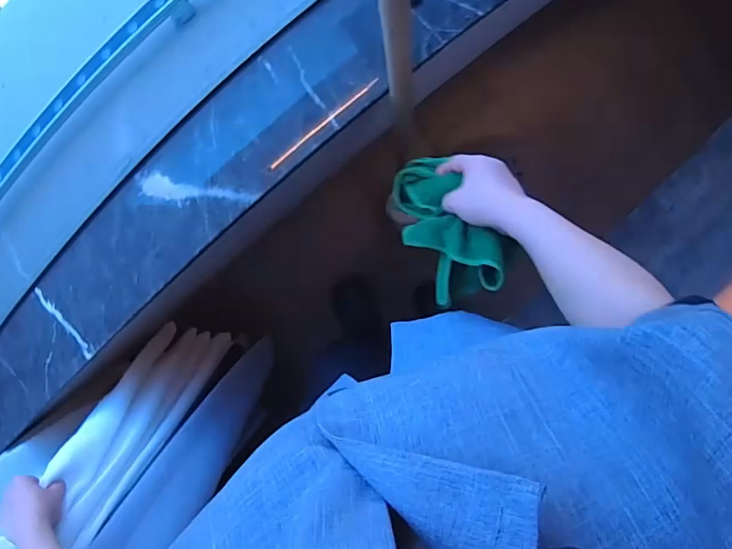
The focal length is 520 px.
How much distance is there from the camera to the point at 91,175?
2.111 ft

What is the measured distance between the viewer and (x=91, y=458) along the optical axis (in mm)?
604

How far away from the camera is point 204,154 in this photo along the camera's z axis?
0.624 m

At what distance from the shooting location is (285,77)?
61.3cm

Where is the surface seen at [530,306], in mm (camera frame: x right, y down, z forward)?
(160, 31, 492)

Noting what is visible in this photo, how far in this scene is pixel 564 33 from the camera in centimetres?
123.7

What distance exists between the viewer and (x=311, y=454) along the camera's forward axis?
262 millimetres

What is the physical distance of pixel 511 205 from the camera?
0.491m

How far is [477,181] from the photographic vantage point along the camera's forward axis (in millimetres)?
515

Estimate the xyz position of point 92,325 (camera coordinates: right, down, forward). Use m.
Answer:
(-0.389, 0.073, 0.671)

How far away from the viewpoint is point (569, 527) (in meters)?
0.183
